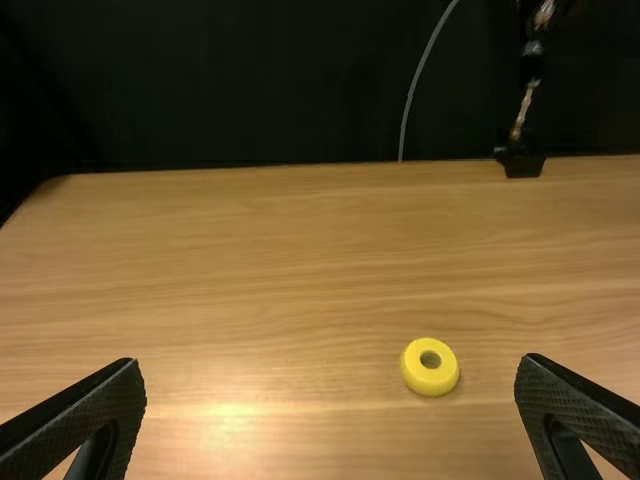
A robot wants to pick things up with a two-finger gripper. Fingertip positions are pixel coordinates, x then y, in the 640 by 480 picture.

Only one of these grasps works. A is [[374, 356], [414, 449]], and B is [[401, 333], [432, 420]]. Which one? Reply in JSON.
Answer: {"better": "B", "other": "misses"}

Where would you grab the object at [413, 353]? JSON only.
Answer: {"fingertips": [[387, 355], [469, 388]]}

